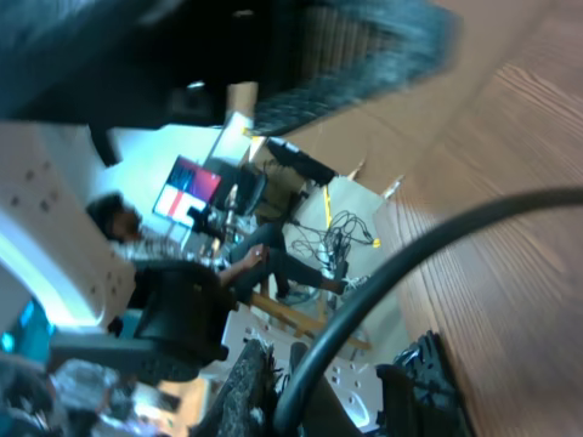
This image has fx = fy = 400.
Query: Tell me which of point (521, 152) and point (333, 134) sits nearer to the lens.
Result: Point (521, 152).
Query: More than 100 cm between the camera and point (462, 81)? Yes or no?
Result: No.
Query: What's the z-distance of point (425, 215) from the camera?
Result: 78 cm or so.
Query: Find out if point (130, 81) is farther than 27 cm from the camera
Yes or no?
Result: No.
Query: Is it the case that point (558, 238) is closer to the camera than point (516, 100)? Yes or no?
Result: Yes.
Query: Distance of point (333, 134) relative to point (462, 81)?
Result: approx 28 cm
